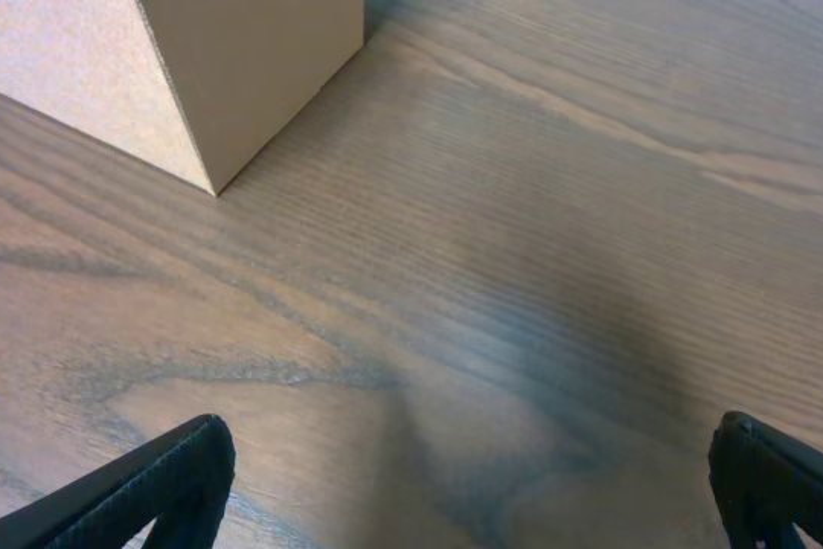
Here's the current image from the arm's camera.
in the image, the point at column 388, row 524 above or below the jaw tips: Below
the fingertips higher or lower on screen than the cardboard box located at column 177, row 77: Lower
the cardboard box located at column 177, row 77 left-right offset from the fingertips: Left by 0.102 m
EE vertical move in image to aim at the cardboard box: Up
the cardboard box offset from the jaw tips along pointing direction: 0.113 m
